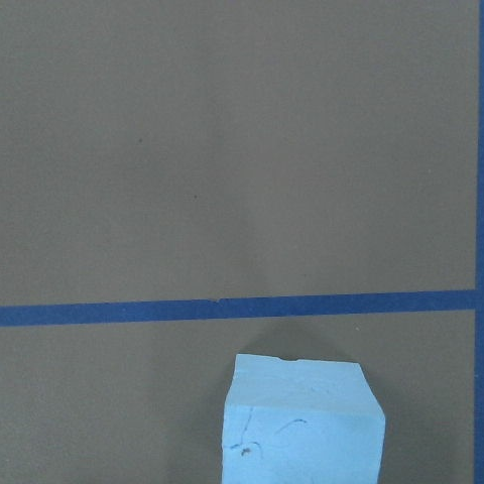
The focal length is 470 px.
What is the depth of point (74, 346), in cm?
23.0
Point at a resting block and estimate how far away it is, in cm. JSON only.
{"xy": [305, 418], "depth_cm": 17.4}
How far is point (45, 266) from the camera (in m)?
0.225
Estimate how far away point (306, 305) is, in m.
0.230
